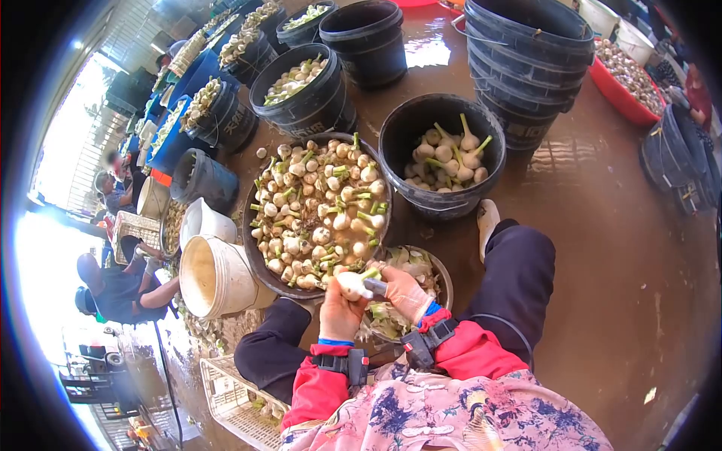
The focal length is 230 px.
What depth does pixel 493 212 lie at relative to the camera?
0.784m

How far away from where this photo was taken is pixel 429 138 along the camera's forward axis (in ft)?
2.215

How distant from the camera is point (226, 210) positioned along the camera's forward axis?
3.595 ft

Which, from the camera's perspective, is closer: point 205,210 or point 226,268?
point 226,268

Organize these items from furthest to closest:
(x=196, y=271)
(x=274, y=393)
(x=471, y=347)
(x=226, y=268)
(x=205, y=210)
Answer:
(x=205, y=210) > (x=196, y=271) > (x=226, y=268) > (x=274, y=393) > (x=471, y=347)

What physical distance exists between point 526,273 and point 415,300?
0.195 m

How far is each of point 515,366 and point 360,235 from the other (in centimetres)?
58.3

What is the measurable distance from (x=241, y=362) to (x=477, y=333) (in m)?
0.537

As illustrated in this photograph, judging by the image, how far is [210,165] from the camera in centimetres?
93.9

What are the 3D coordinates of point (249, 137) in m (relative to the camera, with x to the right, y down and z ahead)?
(-0.860, -0.613, 1.247)

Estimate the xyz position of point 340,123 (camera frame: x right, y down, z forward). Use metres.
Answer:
(-0.170, -0.441, 0.863)

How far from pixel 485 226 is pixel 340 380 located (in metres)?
0.650

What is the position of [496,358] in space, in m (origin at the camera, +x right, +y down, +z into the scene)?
(0.177, 0.197, 0.294)

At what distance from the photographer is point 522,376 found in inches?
9.91

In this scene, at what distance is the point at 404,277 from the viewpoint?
436mm

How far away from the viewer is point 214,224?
0.976m

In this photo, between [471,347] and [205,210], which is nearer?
[471,347]

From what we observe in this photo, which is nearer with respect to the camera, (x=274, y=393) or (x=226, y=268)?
(x=274, y=393)

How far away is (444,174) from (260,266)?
29.51 inches

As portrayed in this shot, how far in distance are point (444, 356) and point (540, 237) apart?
0.256 meters

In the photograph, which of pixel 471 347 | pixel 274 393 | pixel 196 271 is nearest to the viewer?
pixel 471 347

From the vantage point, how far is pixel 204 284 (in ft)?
2.655

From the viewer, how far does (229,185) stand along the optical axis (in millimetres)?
1109
